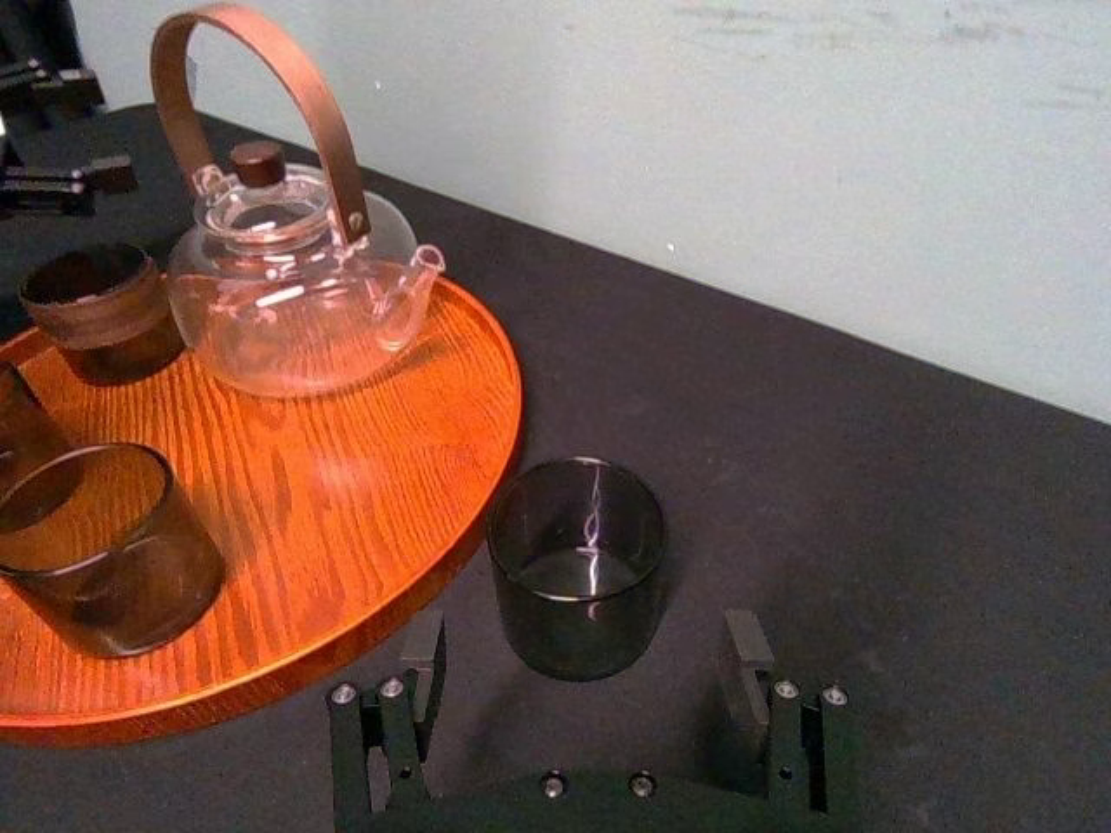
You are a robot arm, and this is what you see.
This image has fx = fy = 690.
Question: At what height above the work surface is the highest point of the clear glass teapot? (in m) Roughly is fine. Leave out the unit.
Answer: 0.17

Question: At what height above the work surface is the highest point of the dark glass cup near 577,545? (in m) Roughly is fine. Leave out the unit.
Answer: 0.06

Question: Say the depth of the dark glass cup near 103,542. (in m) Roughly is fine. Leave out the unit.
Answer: 0.30

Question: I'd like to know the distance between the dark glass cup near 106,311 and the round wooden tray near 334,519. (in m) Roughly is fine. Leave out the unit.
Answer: 0.18

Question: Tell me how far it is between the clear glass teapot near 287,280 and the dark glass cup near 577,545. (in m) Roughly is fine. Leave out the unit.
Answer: 0.20

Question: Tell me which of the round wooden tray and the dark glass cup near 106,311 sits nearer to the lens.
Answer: round wooden tray

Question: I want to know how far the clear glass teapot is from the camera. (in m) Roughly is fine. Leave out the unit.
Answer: 0.35

